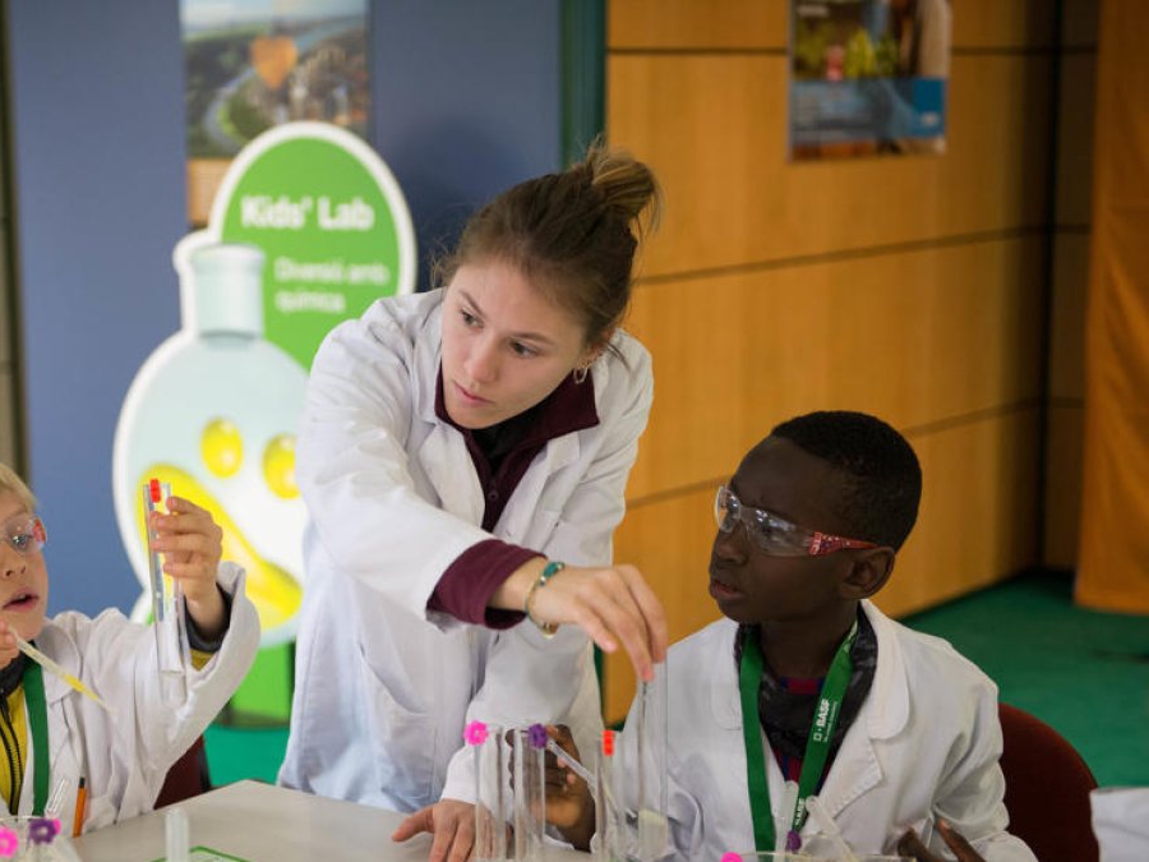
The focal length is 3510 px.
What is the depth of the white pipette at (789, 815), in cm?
277.5
